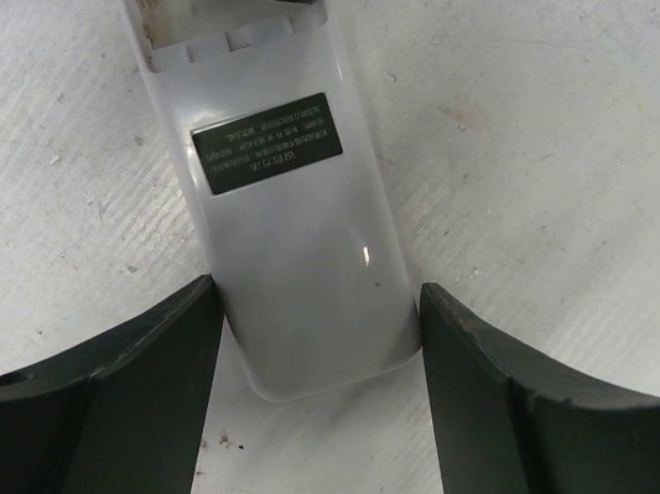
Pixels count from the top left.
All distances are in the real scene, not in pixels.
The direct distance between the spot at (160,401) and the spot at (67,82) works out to 99 millimeters.
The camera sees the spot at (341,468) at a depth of 171 millimeters.
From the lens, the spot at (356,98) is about 129 millimeters away.
